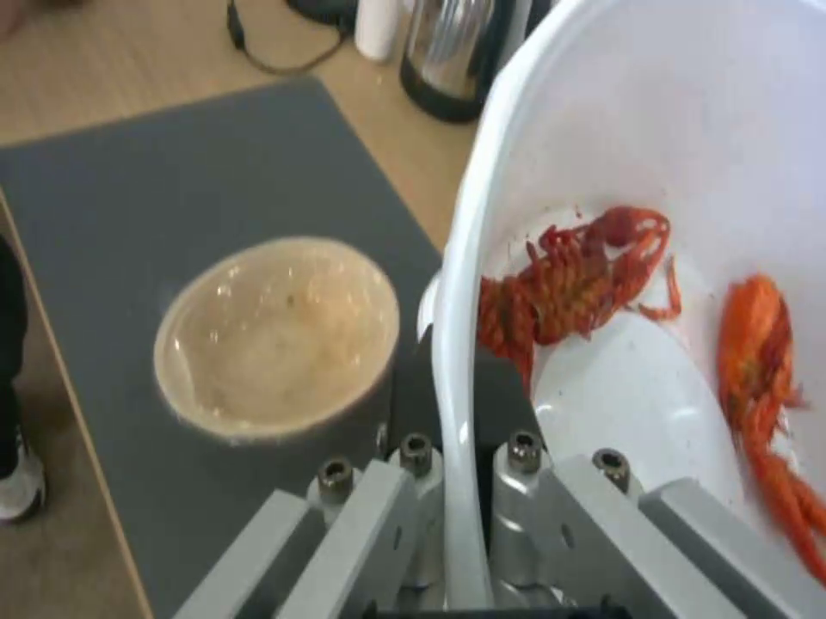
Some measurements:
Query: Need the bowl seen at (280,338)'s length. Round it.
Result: 21 cm
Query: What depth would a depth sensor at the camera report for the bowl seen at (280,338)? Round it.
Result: 42 cm
